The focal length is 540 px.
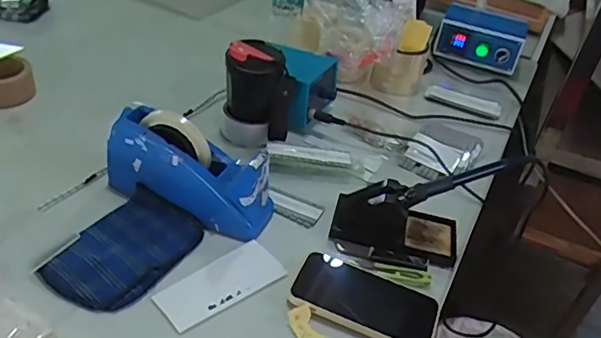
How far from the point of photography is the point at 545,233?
1293mm

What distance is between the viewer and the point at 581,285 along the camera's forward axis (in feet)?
4.59

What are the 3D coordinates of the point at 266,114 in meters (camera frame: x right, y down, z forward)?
(-0.051, -0.081, 0.794)

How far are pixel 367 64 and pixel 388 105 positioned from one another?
0.10m

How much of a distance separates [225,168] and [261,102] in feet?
0.54

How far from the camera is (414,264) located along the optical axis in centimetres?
67.0

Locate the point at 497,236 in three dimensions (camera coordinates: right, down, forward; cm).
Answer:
(49.4, 16.9, 134.9)

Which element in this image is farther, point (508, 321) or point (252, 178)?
point (508, 321)

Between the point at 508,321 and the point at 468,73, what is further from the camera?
the point at 508,321

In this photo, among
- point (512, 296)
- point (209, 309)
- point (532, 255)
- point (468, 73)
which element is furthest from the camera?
point (512, 296)

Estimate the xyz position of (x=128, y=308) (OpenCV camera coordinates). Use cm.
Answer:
(-18.0, 14.6, 56.5)

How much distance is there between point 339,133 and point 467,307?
1.00m

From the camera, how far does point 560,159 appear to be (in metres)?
1.16

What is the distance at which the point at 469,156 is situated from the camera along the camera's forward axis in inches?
34.48

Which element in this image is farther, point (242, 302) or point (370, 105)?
point (370, 105)

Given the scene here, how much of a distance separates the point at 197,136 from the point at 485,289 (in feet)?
3.85

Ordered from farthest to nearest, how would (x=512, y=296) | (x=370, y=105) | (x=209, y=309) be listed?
1. (x=512, y=296)
2. (x=370, y=105)
3. (x=209, y=309)

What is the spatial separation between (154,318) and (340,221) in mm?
260

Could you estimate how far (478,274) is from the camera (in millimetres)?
1502

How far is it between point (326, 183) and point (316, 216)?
7.9 cm

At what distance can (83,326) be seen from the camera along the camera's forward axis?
0.54m

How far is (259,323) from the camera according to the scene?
1.879 ft

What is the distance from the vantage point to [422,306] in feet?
2.02
